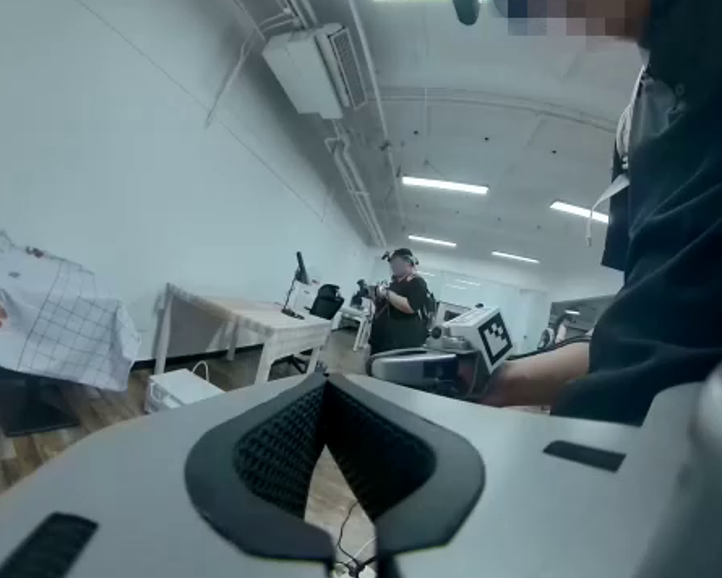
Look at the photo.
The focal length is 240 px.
Estimate how far from the lens the spot at <375, 169> is.
(A) 10 feet
(B) 6 feet
(C) 15 feet
(C)
I'd like the distance from the camera to the spot at <297, 69>.
(A) 5 feet
(B) 3 feet
(C) 2 feet
(A)
Judge whether the spot at <271, 304> lies more than 5 feet away from the camera.
(A) Yes
(B) No
(A)
Depth check: is the spot at <344, 236> in front of the spot at <425, 375> from the camera's point of view?
(A) No
(B) Yes
(A)
Determine whether the spot at <289, 129> or the spot at <532, 254> is closer to the camera.
(A) the spot at <289, 129>
(B) the spot at <532, 254>
(A)
how far between the spot at <271, 304> and the spot at <532, 254>
(A) 10 feet
(B) 5 feet
(C) 2 feet
(D) 21 feet
(D)
Let me check the distance from the spot at <425, 375> to the spot at <297, 69>.
(A) 13 feet
(B) 8 feet
(B)
